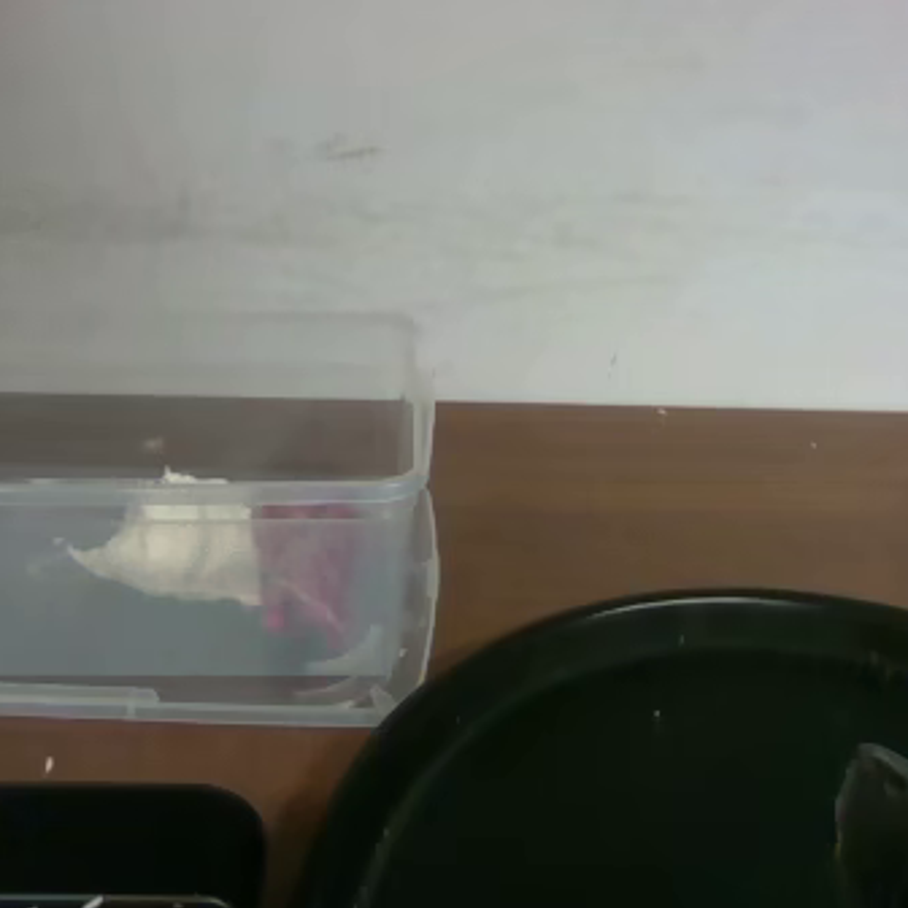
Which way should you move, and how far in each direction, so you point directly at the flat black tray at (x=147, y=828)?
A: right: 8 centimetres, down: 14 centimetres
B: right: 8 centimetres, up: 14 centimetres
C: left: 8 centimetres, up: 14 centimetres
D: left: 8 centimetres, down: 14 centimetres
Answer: D: left: 8 centimetres, down: 14 centimetres
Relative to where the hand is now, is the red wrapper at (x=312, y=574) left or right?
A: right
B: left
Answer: B: left
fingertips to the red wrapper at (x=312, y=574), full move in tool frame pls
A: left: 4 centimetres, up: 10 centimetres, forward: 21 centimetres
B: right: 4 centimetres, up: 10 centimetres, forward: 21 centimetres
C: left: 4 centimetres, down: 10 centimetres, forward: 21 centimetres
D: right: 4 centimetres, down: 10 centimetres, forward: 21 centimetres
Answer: C: left: 4 centimetres, down: 10 centimetres, forward: 21 centimetres
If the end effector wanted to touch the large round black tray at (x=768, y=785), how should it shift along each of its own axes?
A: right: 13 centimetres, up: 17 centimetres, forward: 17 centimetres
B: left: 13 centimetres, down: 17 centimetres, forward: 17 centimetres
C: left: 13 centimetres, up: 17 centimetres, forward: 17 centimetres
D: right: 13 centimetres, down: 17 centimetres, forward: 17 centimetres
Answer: D: right: 13 centimetres, down: 17 centimetres, forward: 17 centimetres
